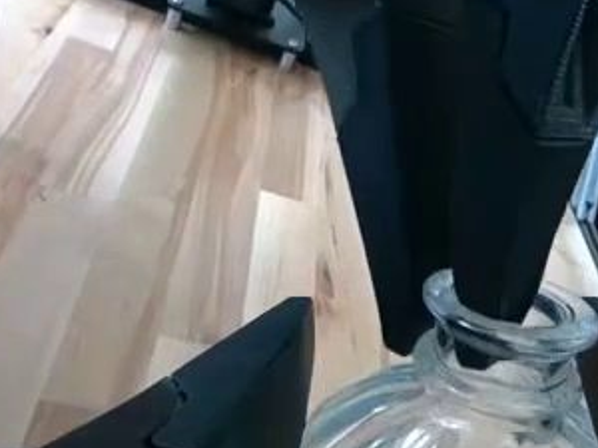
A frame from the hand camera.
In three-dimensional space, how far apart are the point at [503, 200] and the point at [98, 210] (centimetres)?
about 35.8 centimetres
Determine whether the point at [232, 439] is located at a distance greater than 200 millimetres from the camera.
no
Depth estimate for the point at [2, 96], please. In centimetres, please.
about 45.6 centimetres
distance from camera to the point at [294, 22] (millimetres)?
about 628 millimetres
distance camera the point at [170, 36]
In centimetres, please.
about 58.2 centimetres
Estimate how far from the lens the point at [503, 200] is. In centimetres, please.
about 8.4 centimetres
